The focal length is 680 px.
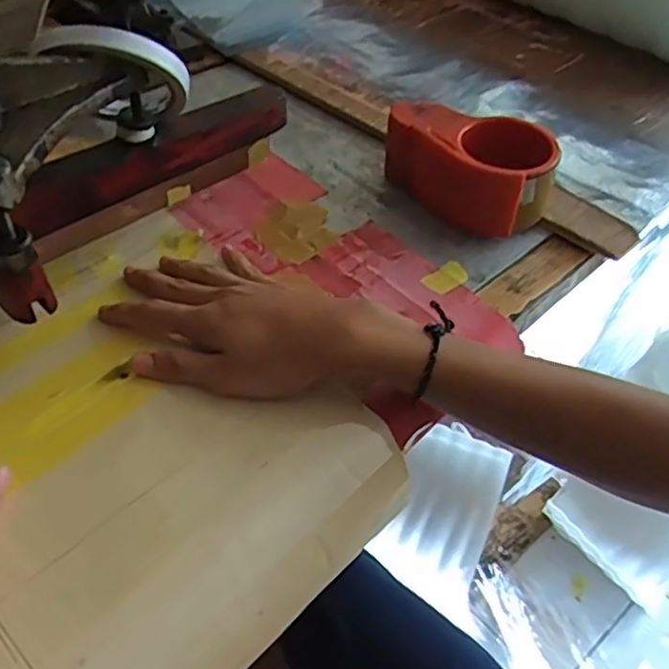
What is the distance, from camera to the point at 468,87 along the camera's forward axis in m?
0.676

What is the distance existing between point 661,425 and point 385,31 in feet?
1.820

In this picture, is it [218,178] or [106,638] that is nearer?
[106,638]

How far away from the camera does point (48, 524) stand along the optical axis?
0.358 m

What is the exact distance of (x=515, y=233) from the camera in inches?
21.21

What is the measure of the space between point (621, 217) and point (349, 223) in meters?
0.221

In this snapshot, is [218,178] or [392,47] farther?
[392,47]

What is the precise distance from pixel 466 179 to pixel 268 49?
32.9cm

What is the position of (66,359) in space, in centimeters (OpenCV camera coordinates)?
(-16.8, 1.6, 42.9)

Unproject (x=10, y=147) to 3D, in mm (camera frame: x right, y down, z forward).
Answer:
(-170, -98, 358)

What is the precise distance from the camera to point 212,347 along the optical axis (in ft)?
1.326

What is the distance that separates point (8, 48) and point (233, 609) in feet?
1.268

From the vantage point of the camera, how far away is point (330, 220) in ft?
1.775

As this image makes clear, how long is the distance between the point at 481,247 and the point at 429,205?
0.062m

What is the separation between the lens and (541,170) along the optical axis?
1.607ft

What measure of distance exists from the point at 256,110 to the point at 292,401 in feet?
0.768

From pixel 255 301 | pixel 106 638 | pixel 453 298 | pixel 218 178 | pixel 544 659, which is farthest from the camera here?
pixel 544 659

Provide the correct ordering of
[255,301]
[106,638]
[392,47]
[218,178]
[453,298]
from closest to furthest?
[106,638] < [255,301] < [453,298] < [218,178] < [392,47]

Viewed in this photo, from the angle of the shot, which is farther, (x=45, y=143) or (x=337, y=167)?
(x=337, y=167)

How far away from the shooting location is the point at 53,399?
40.9cm

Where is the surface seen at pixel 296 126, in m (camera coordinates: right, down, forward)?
(-0.036, -0.192, 0.630)

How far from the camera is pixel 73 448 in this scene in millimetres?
388

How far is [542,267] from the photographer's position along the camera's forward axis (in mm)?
510
